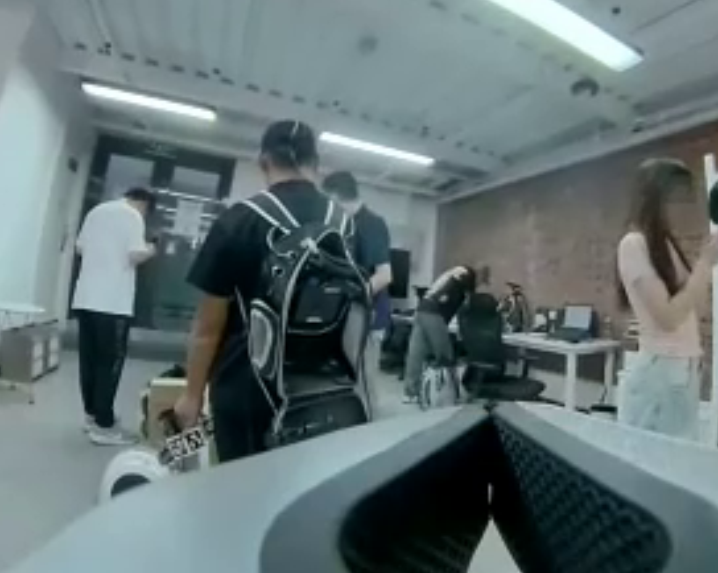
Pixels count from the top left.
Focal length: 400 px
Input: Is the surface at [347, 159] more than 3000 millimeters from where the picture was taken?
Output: Yes.
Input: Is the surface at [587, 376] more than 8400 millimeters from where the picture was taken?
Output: No.
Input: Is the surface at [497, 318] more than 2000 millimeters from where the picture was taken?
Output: Yes.
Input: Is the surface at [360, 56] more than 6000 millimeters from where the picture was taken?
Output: No.
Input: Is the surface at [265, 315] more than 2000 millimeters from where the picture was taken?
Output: No.
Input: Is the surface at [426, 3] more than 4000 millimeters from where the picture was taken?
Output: No.
